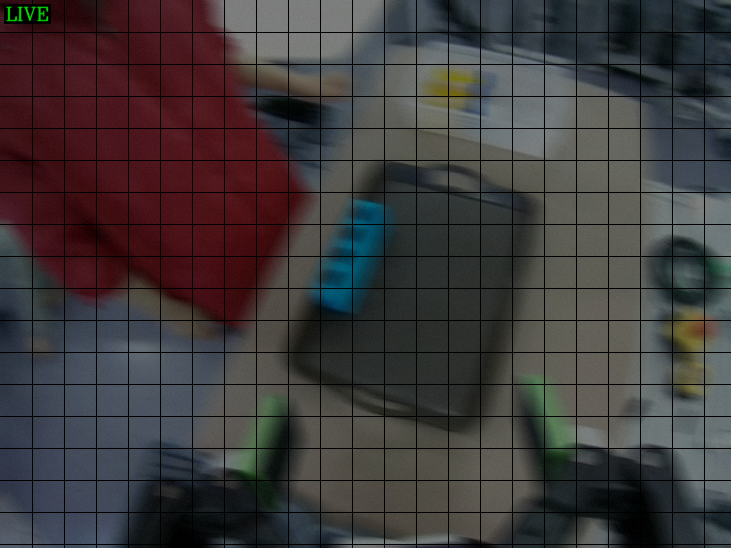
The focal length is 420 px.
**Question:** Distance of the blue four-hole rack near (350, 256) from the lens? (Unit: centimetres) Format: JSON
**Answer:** {"answer_cm": 60.9}

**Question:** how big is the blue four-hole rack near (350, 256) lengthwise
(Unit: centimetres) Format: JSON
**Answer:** {"answer_cm": 17.6}

